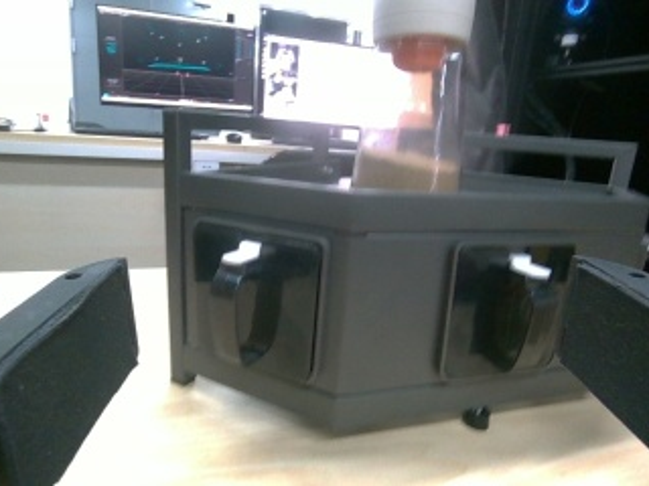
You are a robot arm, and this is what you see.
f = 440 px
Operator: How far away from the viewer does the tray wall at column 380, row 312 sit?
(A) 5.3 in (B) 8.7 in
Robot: (B)
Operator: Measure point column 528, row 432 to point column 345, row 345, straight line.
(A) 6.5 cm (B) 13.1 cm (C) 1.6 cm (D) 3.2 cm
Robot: (B)
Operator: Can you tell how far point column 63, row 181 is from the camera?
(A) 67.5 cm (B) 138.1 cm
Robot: (B)
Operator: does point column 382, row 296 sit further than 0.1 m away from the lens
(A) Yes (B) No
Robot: (A)
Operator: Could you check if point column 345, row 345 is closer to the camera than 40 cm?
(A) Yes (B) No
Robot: (A)
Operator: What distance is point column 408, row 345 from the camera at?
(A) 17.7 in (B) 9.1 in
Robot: (B)
